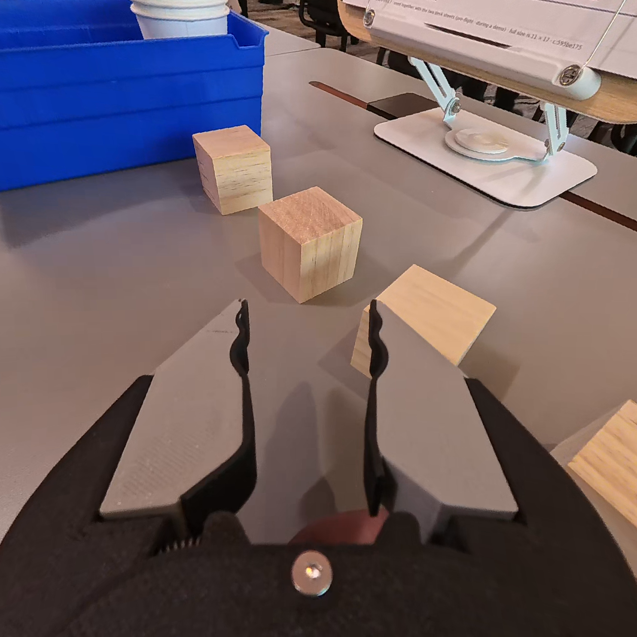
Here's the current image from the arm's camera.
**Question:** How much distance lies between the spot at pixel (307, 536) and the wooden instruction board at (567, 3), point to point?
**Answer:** approx. 0.375 metres

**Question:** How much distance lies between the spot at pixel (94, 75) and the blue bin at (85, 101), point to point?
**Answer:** approx. 0.023 metres

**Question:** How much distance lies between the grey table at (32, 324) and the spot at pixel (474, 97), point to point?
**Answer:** approx. 2.193 metres

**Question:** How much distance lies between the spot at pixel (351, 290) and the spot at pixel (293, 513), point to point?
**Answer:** approx. 0.155 metres

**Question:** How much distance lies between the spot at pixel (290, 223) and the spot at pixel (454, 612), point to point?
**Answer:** approx. 0.207 metres

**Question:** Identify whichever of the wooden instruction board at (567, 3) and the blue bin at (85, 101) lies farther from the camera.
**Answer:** the blue bin

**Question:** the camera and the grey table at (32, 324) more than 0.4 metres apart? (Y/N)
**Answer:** N

